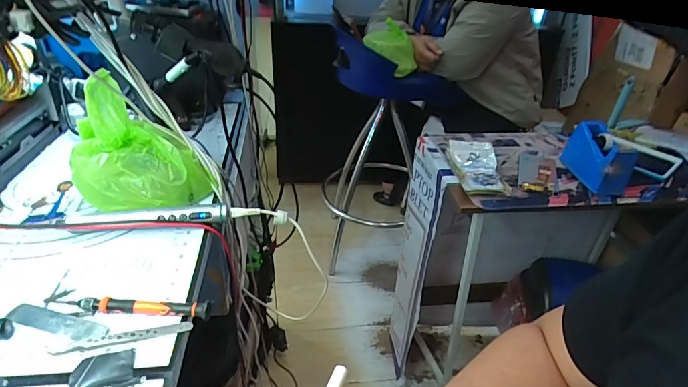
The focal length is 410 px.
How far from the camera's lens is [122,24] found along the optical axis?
2.085 ft

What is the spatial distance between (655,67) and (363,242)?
109.5 cm

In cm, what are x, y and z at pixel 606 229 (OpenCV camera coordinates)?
(71.9, 9.8, 112.9)

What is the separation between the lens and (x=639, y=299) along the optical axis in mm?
246

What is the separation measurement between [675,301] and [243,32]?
0.747m

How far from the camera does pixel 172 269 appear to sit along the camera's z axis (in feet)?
1.412

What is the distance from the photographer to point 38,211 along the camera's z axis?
0.486 metres

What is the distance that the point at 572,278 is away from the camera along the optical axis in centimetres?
105.8

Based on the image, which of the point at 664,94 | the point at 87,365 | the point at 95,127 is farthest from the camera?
the point at 664,94

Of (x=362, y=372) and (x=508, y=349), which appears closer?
(x=508, y=349)

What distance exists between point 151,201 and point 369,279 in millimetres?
1089

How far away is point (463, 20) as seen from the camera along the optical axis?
985 millimetres

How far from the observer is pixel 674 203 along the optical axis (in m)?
0.759

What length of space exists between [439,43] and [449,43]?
29 mm

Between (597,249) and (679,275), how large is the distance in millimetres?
1084

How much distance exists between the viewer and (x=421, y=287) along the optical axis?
36.68 inches

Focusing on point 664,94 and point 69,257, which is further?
point 664,94

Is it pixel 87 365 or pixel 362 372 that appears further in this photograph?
pixel 362 372

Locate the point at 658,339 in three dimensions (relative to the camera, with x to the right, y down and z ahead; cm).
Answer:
(16.6, 7.7, 21.7)

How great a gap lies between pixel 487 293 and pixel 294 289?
625 mm

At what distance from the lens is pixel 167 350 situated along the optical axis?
346 mm

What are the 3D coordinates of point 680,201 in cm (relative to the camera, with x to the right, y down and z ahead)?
(62.0, 1.4, 75.9)

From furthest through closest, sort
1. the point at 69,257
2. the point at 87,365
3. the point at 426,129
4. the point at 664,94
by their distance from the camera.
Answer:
1. the point at 426,129
2. the point at 664,94
3. the point at 69,257
4. the point at 87,365
